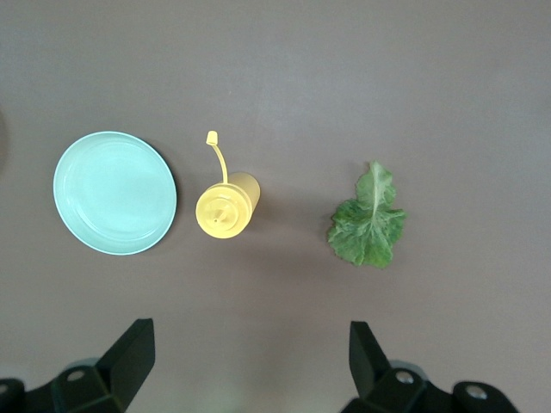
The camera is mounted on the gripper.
Judging by the image, how wide do you think the lettuce is?
0.109 m.

What length does the lettuce have?
0.153 m.

